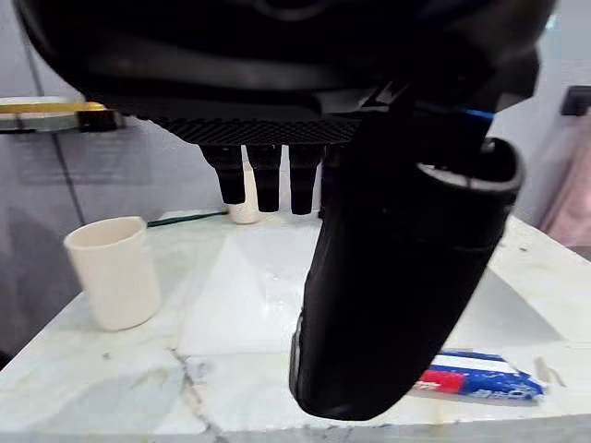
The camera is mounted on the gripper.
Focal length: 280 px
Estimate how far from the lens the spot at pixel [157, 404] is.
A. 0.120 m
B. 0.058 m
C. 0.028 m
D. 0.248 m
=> D.
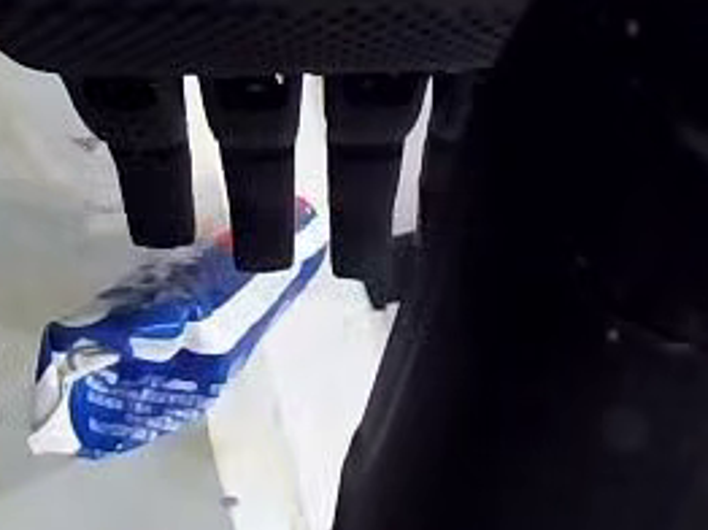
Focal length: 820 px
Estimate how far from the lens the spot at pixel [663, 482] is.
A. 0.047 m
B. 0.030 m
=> A.
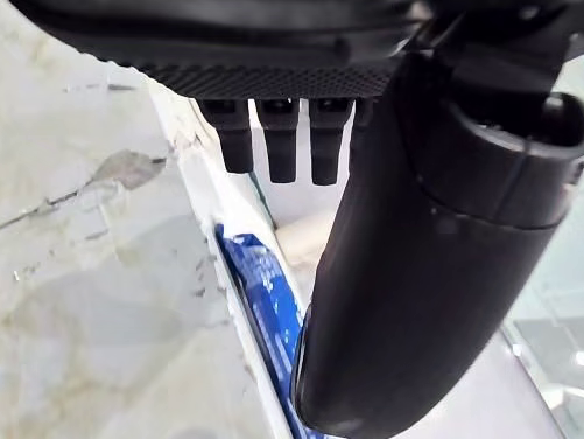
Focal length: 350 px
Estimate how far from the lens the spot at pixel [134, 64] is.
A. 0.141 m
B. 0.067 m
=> B.
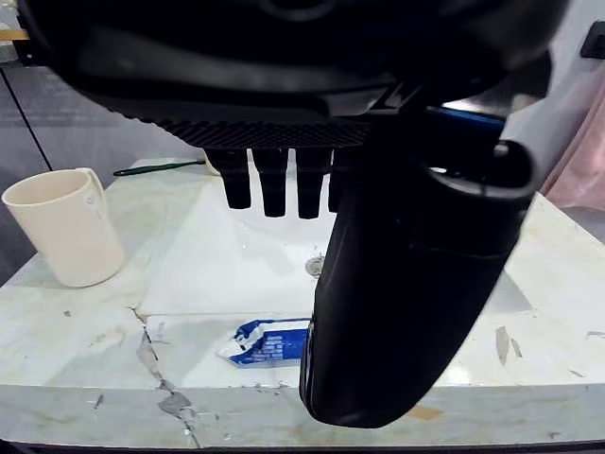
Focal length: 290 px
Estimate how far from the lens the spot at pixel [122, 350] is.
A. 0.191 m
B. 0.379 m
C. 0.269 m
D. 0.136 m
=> C.
